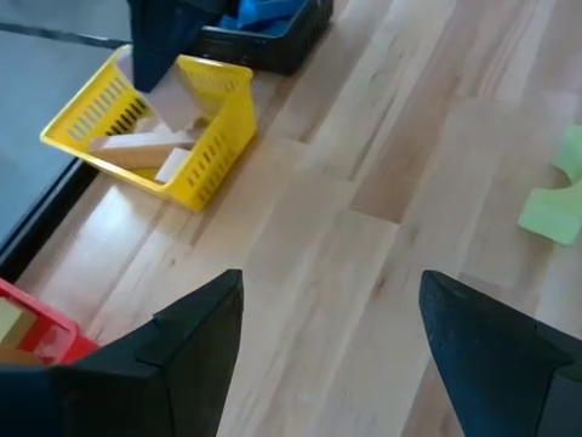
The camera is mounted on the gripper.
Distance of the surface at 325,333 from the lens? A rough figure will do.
About 0.24 metres

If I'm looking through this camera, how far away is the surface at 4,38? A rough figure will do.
About 2.35 metres

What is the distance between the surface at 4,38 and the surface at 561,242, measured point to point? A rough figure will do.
About 3.01 metres

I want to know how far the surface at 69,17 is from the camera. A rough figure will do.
About 2.26 metres

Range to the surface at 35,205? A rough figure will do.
About 0.35 metres

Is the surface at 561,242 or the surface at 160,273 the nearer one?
The surface at 561,242

